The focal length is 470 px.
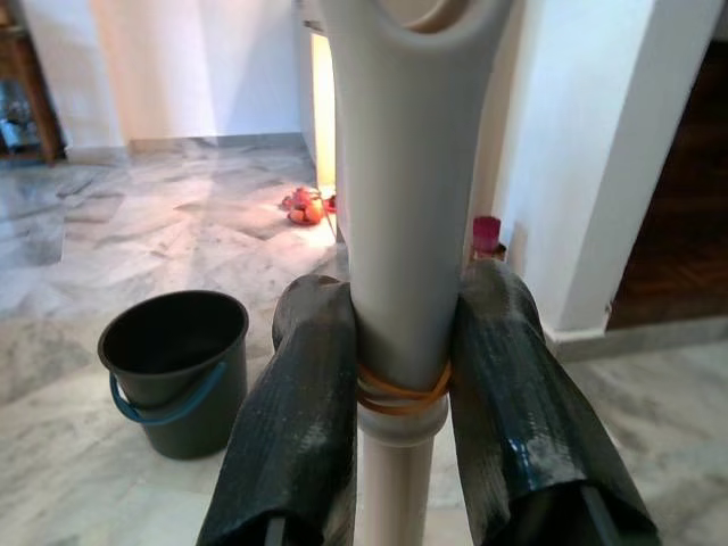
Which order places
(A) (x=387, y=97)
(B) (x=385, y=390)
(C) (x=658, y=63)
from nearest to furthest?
(A) (x=387, y=97), (B) (x=385, y=390), (C) (x=658, y=63)

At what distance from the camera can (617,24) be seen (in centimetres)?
93.6

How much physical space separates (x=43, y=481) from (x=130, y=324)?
359 millimetres

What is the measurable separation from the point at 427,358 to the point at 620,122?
1.049 meters

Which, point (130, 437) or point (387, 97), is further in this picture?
point (130, 437)

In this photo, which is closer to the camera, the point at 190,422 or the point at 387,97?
the point at 387,97

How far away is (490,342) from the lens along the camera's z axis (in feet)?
0.235

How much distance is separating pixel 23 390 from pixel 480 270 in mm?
1433

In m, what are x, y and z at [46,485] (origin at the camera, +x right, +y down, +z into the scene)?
(-0.655, 0.435, 0.947)

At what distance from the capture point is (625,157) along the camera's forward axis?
972mm

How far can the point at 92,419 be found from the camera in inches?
43.18

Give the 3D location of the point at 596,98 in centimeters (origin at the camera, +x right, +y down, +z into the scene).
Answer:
(49.7, -37.6, 100.3)

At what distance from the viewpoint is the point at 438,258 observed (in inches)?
2.96

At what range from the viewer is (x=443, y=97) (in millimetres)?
61

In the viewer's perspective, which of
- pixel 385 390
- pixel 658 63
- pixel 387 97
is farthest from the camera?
pixel 658 63

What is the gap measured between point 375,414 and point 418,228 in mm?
43

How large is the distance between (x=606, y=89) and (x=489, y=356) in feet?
3.610

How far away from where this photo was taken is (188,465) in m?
0.988

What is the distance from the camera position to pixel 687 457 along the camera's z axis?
1.006m

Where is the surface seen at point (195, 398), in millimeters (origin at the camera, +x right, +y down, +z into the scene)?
(-321, 236, 866)

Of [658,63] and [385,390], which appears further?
[658,63]

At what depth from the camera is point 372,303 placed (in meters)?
0.080
